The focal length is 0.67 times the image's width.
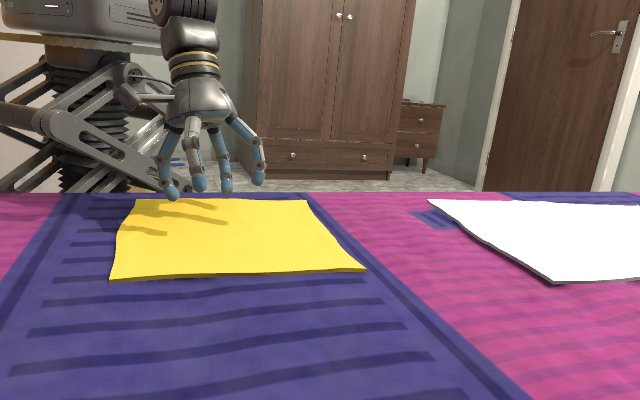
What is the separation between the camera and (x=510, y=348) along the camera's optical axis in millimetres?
338

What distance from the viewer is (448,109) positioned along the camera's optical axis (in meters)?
3.53

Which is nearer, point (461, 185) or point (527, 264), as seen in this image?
point (527, 264)

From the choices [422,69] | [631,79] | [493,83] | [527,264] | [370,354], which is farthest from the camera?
[422,69]

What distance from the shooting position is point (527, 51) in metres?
2.63

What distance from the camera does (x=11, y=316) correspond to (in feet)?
1.04

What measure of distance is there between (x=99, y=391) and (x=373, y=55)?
280.3 centimetres

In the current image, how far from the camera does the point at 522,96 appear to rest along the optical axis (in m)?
2.67

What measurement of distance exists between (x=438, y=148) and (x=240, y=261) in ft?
11.28

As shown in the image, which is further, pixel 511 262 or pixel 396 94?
pixel 396 94

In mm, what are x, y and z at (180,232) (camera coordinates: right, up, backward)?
(-160, -37, -496)

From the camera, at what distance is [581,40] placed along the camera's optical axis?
2296 millimetres

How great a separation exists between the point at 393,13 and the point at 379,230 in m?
2.54

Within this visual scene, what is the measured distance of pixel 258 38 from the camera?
260.5 centimetres

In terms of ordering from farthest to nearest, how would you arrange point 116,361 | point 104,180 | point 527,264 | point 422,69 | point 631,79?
point 422,69 → point 631,79 → point 104,180 → point 527,264 → point 116,361

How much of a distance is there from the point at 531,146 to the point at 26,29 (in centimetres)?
257.2

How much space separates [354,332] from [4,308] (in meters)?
0.27

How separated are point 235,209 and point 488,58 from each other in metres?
3.01

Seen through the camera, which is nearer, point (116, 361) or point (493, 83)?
point (116, 361)

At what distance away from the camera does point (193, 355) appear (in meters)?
0.30

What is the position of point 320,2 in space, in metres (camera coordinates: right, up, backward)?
(0.003, 1.188, -2.600)

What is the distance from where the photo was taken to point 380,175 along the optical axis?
10.274ft

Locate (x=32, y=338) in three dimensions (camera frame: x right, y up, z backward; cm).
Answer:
(-19.6, -9.4, -29.5)
